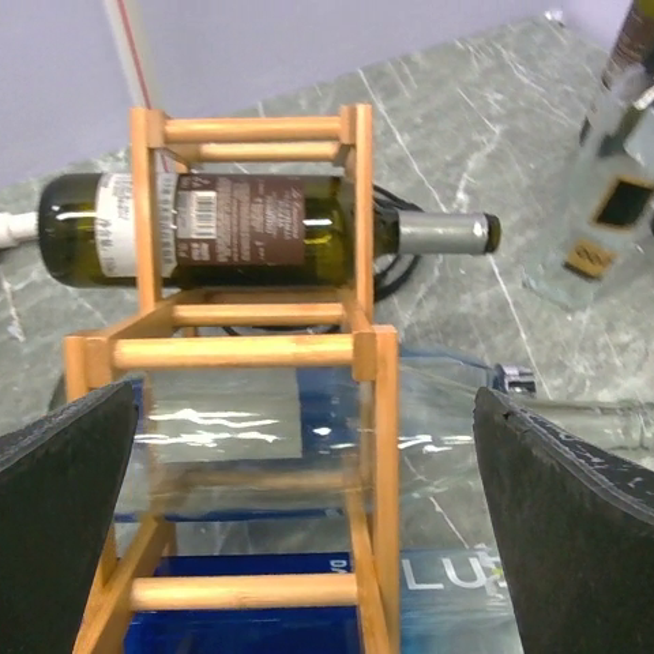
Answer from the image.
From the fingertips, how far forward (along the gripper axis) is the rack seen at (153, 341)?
approximately 6.2 cm
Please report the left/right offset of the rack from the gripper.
6.3 cm to the left
